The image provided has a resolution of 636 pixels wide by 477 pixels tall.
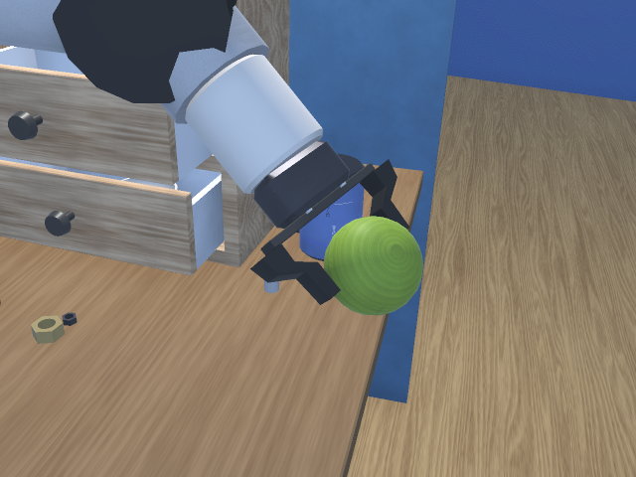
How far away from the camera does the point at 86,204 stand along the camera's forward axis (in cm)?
69.8

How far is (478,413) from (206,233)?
0.99 m

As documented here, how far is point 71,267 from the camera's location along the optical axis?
2.436 feet

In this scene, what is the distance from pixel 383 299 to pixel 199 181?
485 mm

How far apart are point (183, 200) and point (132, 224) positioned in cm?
7.4

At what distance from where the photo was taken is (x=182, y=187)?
852mm

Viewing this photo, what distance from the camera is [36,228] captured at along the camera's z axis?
0.74 meters

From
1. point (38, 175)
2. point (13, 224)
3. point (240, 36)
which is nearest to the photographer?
point (240, 36)

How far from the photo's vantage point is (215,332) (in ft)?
2.12

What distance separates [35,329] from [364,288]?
1.211ft

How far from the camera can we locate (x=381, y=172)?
456 millimetres

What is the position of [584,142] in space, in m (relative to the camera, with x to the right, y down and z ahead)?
(1.251, -0.449, 3.072)

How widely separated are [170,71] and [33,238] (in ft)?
1.40

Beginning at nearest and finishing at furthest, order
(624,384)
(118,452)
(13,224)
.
(118,452) < (13,224) < (624,384)

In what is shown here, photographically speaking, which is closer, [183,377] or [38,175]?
[183,377]

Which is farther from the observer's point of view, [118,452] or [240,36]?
[118,452]

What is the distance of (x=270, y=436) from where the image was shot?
0.53m

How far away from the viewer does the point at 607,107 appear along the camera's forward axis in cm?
356.6

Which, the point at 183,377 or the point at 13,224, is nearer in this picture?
the point at 183,377

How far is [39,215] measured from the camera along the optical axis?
72.7 centimetres

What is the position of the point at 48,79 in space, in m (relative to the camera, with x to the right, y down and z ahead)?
(-0.252, -0.149, 0.613)

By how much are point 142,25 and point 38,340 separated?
1.179 ft

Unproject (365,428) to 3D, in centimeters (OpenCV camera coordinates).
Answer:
(10.3, 41.6, 143.4)
